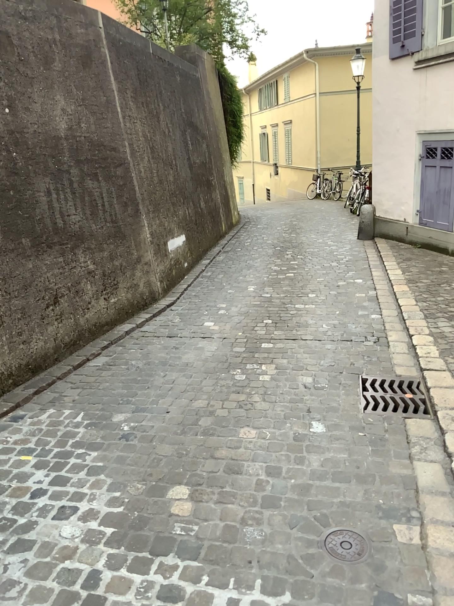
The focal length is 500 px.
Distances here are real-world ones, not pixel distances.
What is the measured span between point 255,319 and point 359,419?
188 cm

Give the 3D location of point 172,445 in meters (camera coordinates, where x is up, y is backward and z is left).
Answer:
(-0.75, -2.63, 0.29)

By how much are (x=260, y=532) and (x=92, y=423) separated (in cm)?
129

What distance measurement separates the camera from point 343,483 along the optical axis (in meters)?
2.26

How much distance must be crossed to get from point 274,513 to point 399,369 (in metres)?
1.69

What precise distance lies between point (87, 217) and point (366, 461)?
2961 millimetres

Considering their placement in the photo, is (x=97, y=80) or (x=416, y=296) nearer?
(x=97, y=80)

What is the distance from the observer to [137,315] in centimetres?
488

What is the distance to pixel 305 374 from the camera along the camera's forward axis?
340 centimetres

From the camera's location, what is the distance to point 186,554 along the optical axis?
1894mm

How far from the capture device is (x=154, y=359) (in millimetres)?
3801

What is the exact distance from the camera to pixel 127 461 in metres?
2.50

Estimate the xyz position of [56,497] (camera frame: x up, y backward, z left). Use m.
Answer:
(-0.88, -2.26, 0.77)

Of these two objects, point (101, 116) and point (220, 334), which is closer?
point (220, 334)

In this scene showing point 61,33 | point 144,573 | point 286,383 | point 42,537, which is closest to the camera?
point 144,573

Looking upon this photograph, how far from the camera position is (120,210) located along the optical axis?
15.5 ft

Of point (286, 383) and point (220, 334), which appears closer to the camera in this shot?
point (286, 383)

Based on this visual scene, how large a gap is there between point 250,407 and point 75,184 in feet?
7.74

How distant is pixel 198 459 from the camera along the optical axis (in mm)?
2494

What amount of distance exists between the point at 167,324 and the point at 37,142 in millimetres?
1847

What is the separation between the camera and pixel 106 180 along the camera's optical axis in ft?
14.9

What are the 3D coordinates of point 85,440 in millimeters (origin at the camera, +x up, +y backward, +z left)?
(-747, -2705, 768)

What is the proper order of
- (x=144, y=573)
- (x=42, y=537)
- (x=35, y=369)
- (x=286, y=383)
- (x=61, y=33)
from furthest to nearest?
1. (x=61, y=33)
2. (x=35, y=369)
3. (x=286, y=383)
4. (x=42, y=537)
5. (x=144, y=573)
